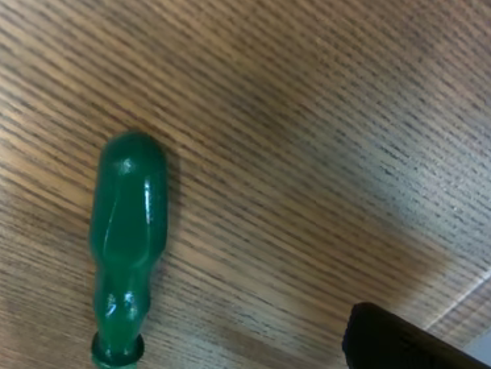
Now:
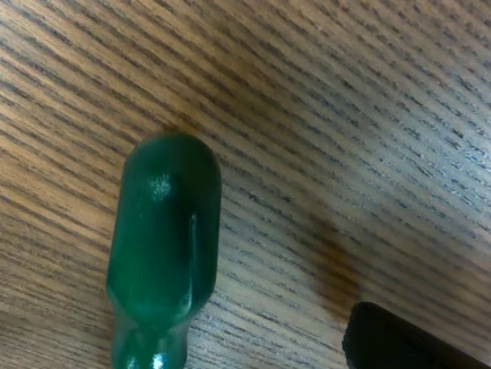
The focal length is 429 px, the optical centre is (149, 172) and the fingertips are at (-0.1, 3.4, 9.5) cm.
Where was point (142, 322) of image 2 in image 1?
[114, 267]
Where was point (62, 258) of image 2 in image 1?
[56, 230]
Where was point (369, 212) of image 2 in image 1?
[283, 192]
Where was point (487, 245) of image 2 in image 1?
[375, 217]
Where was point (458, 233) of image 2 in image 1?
[352, 208]
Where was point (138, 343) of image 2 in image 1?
[113, 285]
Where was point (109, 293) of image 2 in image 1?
[91, 248]
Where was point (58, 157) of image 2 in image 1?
[53, 151]
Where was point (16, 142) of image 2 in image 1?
[23, 140]
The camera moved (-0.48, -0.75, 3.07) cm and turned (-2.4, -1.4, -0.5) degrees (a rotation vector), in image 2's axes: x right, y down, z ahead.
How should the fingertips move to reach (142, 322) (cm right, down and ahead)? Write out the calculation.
Same point in image 1: (114, 267)
Lens distortion: small
Without the rotation = (114, 267) rotated by (2.4, 1.4, 0.5) degrees = (124, 248)
Shift in y = 248 - 322 = -74 px
Pixels from centre = 248 - 172 = 76 px
Depth = (focal length * move down - pixels from centre * move ahead) / shift = (429 * (-0.75) - 76 * 3.07) / (-74) = (-321.75 - 233.32) / (-74) = -555.07 / (-74) = 7.5 cm
Right of the camera = (x - centre x) * depth / focal length = (142 - 149) * 7.5 / 429 = -0.1 cm
Down from the camera = (y - centre y) * depth / focal length = (322 - 172) * 7.5 / 429 = 2.6 cm
Offset = (right, down, depth) - fingertips = (-0.1, 2.6, 7.5) - (-0.1, 3.4, 9.5) = (0.0, -0.8, -2.0) cm
Between the fingers? maybe
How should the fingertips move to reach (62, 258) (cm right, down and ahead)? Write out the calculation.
Same point in image 1: (56, 230)
Lens distortion: small
Without the rotation = (56, 230) rotated by (2.4, 1.4, 0.5) degrees = (67, 211)
Shift in y = 211 - 258 = -47 px
Pixels from centre = 211 - 172 = 39 px
Depth = (focal length * move down - pixels from centre * move ahead) / shift = (429 * (-0.75) - 39 * 3.07) / (-47) = (-321.75 - 119.73) / (-47) = -441.48 / (-47) = 9.4 cm
Right of the camera = (x - centre x) * depth / focal length = (62 - 149) * 9.4 / 429 = -1.9 cm
Down from the camera = (y - centre y) * depth / focal length = (258 - 172) * 9.4 / 429 = 1.9 cm
Offset = (right, down, depth) - fingertips = (-1.9, 1.9, 9.4) - (-0.1, 3.4, 9.5) = (-1.8, -1.5, -0.1) cm
Between the fingers? maybe
